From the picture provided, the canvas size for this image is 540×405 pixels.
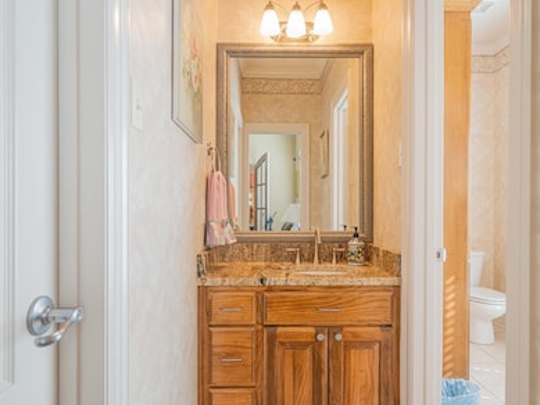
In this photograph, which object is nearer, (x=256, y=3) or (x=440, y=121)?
(x=440, y=121)

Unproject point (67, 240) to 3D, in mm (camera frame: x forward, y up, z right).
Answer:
(863, -85, -443)

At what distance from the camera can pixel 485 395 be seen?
8.13 feet

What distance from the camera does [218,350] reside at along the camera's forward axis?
1.91m

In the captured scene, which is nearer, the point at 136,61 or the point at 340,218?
the point at 136,61

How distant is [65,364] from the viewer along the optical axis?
2.79 feet

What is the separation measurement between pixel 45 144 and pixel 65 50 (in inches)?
8.6

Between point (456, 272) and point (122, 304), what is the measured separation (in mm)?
2162

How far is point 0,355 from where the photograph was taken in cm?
69

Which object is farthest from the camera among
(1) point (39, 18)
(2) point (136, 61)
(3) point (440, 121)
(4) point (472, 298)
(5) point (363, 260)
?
(4) point (472, 298)

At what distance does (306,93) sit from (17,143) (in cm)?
199

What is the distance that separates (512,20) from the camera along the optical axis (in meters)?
0.91

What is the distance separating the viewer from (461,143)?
7.94ft

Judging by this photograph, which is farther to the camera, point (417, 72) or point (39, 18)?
point (417, 72)

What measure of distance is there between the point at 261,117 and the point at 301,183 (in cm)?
51

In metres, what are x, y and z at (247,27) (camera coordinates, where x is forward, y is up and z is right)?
(2.47, 1.11, -0.14)

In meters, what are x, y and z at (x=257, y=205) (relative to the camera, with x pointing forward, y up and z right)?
(2.52, -0.02, -0.08)

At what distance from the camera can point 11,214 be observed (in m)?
0.72

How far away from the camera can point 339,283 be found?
1.90 meters

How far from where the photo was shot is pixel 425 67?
171 centimetres

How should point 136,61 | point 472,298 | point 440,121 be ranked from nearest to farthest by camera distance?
point 136,61 → point 440,121 → point 472,298

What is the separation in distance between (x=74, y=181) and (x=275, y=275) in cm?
128

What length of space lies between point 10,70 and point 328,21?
203 centimetres
